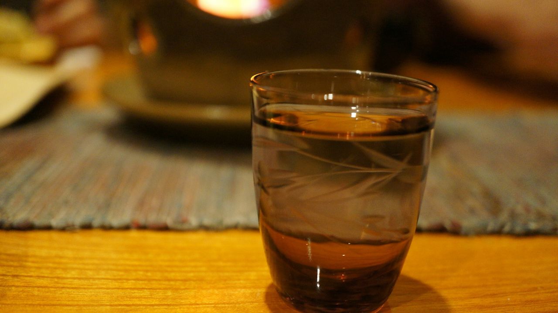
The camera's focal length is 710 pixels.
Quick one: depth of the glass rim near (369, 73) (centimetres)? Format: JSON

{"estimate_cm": 25.7}

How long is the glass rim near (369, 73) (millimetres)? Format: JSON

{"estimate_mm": 65}

